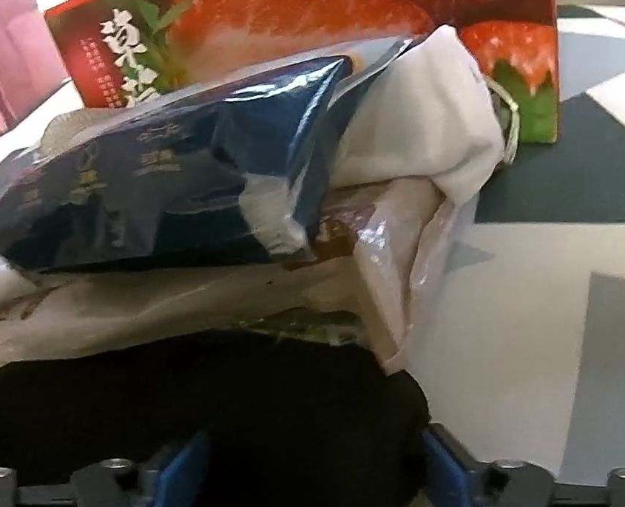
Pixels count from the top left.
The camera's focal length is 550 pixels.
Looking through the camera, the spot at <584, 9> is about 45.3 cm away.
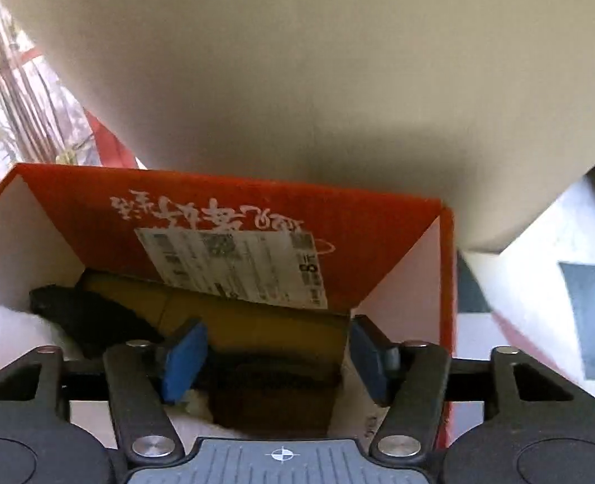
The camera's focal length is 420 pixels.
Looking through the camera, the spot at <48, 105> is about 57.3 cm away.
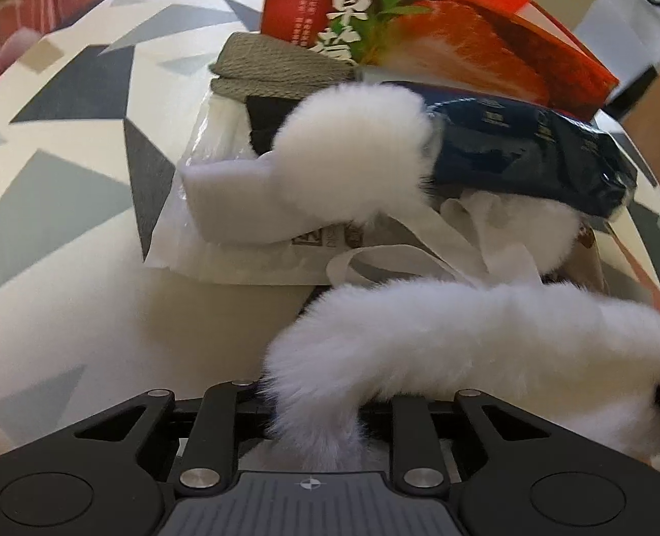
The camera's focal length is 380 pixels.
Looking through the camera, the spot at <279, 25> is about 24.0 cm away.
